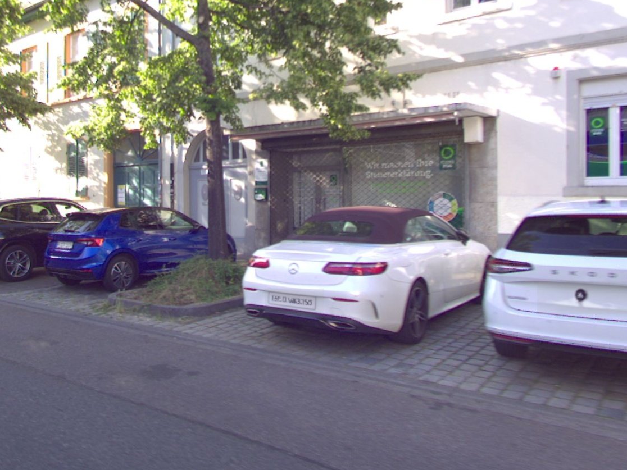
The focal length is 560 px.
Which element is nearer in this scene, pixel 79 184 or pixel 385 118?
pixel 385 118

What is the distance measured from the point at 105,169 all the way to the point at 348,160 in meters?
8.92

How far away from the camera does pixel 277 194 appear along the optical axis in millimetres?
14677

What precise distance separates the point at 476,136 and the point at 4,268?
9.54 m

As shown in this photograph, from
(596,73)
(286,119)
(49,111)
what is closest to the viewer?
(596,73)

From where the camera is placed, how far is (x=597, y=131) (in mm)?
11077

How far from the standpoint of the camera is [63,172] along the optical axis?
1957 cm

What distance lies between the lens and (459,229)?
311 inches

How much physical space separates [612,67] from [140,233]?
8.74 metres

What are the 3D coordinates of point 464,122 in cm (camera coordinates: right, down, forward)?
(283, -210, 1127)

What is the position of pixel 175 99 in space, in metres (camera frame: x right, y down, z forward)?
(-2.58, -2.47, 10.17)

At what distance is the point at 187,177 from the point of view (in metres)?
16.4

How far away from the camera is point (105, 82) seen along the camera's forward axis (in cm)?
1003

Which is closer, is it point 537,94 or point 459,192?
point 537,94

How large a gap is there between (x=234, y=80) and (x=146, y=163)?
6.61 m

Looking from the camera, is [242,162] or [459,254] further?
[242,162]

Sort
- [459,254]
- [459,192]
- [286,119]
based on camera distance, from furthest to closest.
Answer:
[286,119], [459,192], [459,254]

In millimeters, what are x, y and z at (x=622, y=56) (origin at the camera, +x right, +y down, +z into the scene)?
(5262, -3024, 10603)

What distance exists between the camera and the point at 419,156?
13284mm

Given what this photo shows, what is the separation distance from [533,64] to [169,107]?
7.34 metres

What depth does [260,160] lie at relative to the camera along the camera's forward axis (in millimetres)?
14684

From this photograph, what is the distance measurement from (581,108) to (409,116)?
2945 mm

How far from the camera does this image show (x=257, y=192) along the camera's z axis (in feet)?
47.9
